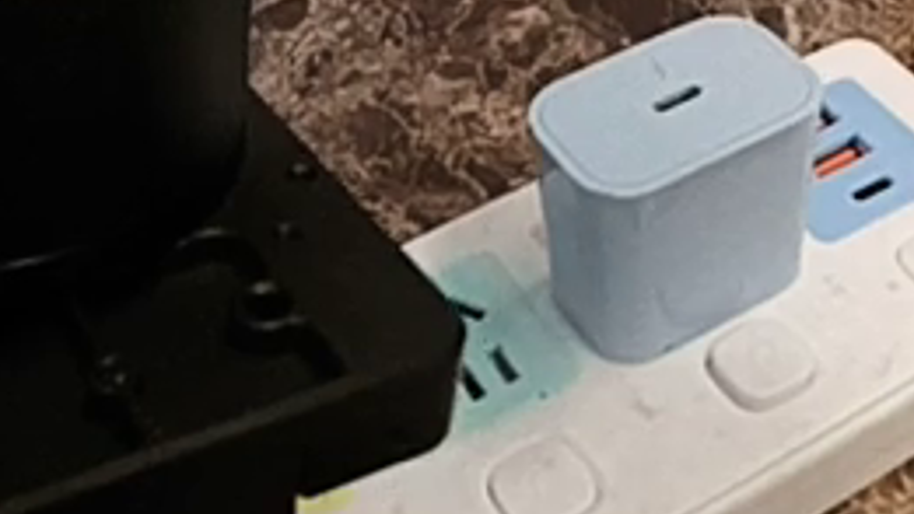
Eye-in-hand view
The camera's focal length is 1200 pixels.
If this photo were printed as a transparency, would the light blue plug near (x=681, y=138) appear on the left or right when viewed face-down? Left.
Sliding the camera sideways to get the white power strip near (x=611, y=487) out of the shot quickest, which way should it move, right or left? Left.
